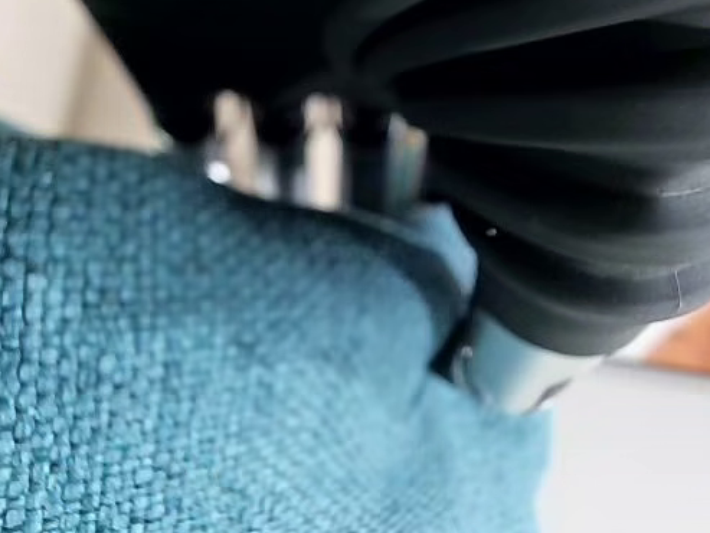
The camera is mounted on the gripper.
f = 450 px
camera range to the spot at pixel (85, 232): 7.4cm
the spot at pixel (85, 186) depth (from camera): 7.6cm
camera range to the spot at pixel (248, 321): 8.4cm
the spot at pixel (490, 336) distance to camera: 8.4cm
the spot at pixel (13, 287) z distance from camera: 6.8cm
